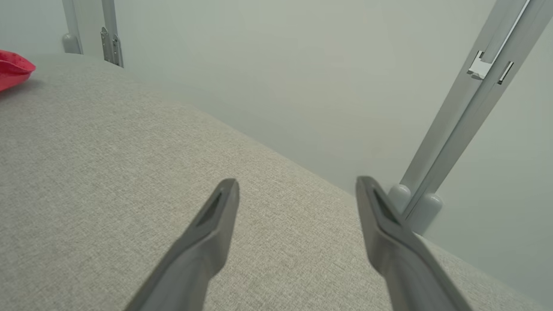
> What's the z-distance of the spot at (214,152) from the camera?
33.0 centimetres
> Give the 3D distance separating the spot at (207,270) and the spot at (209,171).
22.4 centimetres
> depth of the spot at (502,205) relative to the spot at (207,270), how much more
40.0 centimetres
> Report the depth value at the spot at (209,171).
29.8 centimetres
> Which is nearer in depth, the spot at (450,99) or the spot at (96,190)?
the spot at (96,190)
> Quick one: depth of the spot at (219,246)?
8.5 centimetres
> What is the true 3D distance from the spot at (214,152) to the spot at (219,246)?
25.1 centimetres
